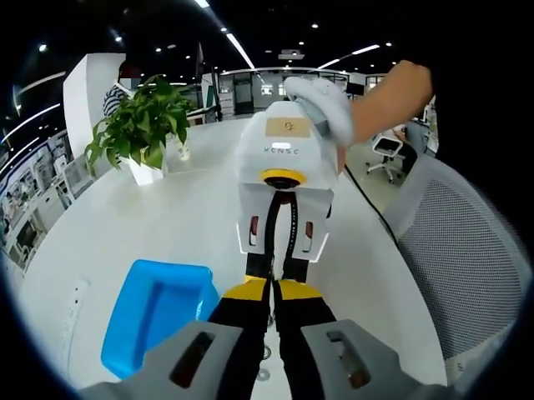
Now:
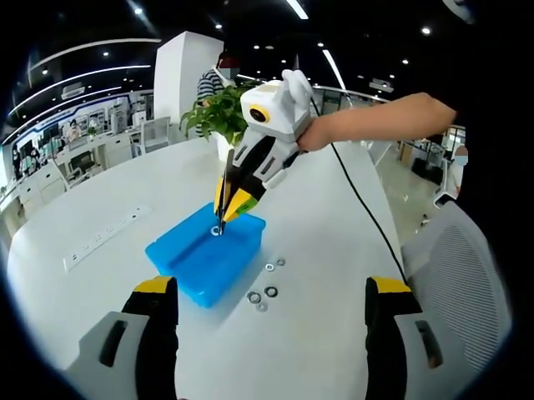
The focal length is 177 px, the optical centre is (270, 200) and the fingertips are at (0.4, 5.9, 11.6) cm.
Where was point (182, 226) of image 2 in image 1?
[122, 300]
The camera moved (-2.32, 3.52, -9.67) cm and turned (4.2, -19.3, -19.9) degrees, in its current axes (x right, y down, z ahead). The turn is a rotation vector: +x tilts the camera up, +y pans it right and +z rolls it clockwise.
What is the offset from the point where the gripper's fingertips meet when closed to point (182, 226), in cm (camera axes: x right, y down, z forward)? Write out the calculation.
Same point in image 1: (122, 300)
Lens distortion: too large to triangulate
Depth by eye ≈ 26.6 cm
Right of the camera ≈ -14.7 cm
Down from the camera ≈ 4.3 cm
Offset = (right, down, depth) - fingertips = (-14.7, 4.3, 26.6) - (0.4, 5.9, 11.6) = (-15.1, -1.6, 15.0) cm
Between the fingers? no
